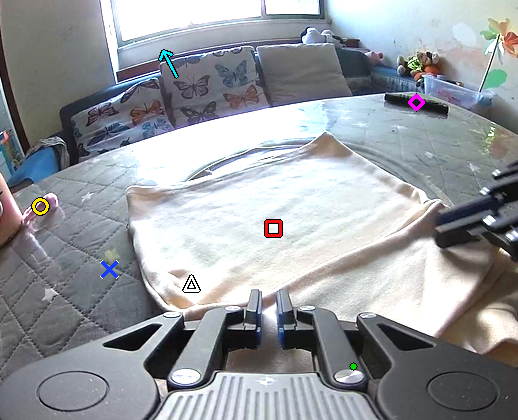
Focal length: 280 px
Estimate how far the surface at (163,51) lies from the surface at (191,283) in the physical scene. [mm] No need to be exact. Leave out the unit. 2528
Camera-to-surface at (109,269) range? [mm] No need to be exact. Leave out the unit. 231
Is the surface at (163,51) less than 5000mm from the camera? yes
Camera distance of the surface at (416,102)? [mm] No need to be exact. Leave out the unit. 566
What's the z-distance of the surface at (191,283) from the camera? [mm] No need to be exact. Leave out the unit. 206
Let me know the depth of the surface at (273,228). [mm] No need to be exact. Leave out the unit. 255
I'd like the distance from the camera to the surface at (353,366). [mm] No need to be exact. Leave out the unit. 61
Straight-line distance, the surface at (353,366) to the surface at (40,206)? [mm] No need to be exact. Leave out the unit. 443
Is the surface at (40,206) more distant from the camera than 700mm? no
